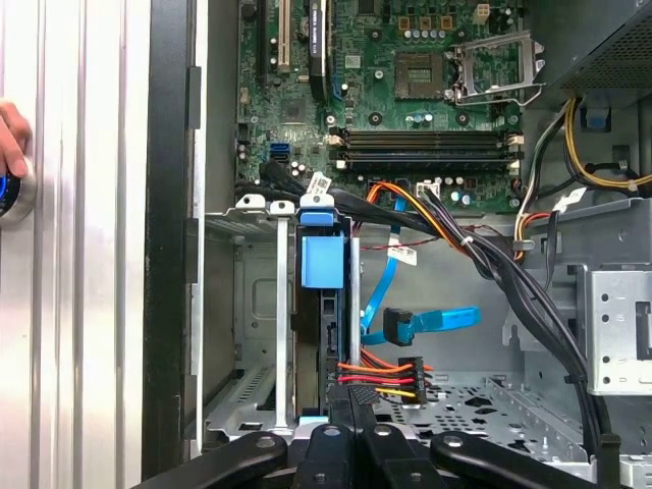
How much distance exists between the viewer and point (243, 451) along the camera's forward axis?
0.345ft

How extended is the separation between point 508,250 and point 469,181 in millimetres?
69

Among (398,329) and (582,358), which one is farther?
(582,358)

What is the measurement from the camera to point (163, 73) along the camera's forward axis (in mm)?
194

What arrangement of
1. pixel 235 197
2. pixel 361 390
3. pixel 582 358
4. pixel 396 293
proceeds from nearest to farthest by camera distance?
pixel 361 390 < pixel 582 358 < pixel 235 197 < pixel 396 293

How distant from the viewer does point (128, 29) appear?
1.249 feet

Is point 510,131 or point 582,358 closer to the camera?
point 582,358

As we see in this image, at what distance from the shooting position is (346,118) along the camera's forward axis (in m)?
0.349

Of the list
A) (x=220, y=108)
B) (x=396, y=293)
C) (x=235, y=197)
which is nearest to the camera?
(x=220, y=108)

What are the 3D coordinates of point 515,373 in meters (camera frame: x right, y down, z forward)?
(0.169, 0.109, 0.353)

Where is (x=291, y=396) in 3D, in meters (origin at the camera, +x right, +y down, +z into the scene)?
(-0.016, 0.076, 0.209)

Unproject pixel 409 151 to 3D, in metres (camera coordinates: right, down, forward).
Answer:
(0.073, -0.083, 0.344)

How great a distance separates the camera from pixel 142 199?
0.374 m

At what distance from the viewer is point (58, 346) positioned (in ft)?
1.216

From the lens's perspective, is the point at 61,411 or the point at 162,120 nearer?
the point at 162,120

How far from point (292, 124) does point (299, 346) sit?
0.213m

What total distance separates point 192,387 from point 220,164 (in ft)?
0.543

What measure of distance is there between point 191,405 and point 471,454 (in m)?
0.139

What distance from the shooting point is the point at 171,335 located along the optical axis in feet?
0.622

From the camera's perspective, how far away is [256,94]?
1.157 ft

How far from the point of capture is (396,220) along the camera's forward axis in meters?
0.290

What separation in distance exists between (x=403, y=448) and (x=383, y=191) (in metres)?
0.235

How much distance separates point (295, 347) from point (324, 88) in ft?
0.649
